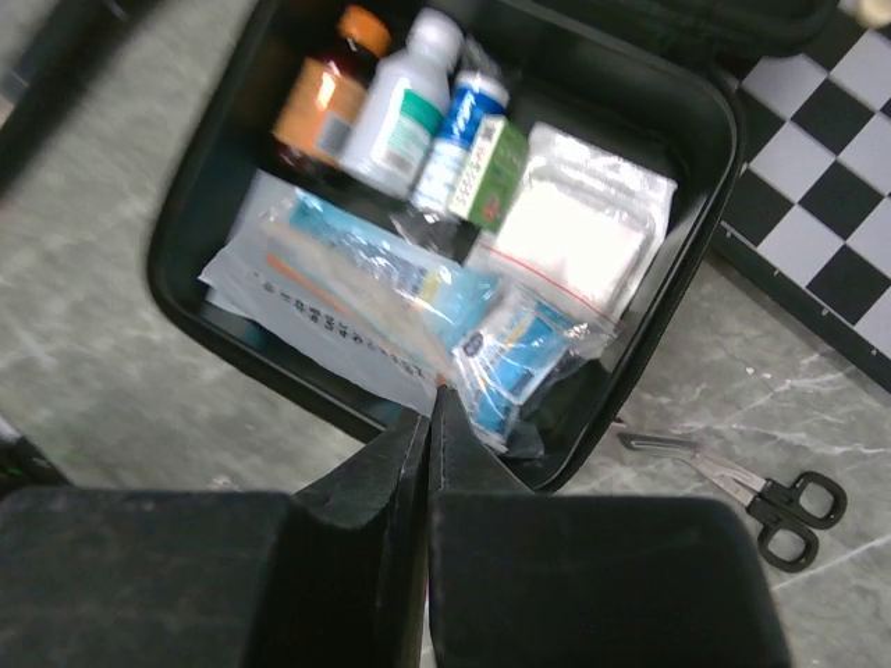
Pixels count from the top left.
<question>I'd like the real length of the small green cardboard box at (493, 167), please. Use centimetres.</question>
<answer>5.8 cm</answer>
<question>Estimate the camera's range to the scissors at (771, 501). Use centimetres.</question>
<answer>33.2 cm</answer>
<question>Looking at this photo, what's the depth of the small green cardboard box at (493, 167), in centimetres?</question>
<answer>30.3 cm</answer>
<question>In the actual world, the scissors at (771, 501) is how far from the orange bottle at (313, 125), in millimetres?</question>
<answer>354 mm</answer>
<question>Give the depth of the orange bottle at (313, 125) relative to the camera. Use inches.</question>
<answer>12.3 in</answer>
